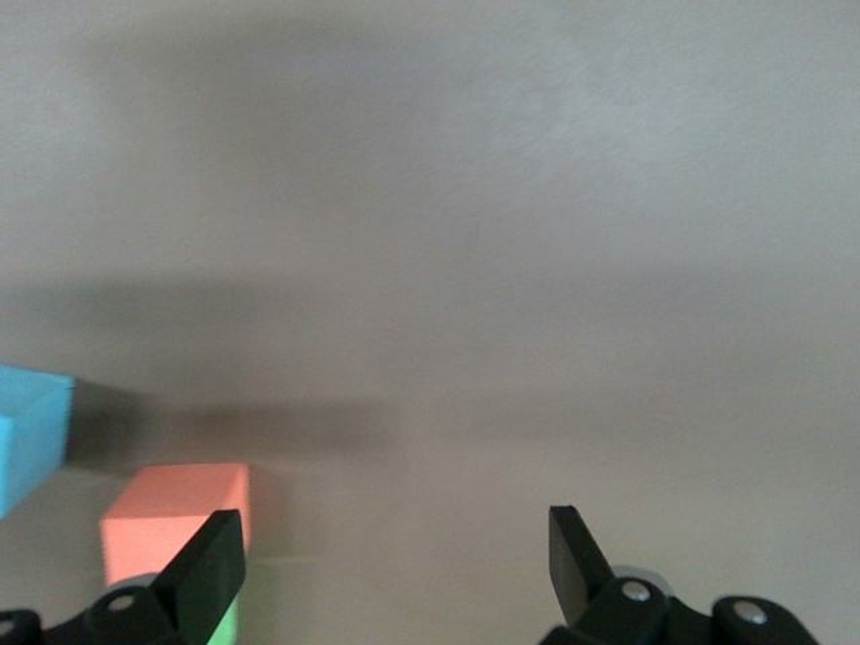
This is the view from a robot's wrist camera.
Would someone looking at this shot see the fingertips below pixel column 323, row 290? Yes
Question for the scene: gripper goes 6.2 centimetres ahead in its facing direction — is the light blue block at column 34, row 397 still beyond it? Yes
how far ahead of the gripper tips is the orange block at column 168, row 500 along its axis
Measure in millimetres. 118 millimetres
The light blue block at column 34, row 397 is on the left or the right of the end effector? Left
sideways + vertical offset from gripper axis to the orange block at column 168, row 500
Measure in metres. 0.135 metres left; 0.052 metres down
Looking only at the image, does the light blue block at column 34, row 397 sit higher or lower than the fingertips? Higher
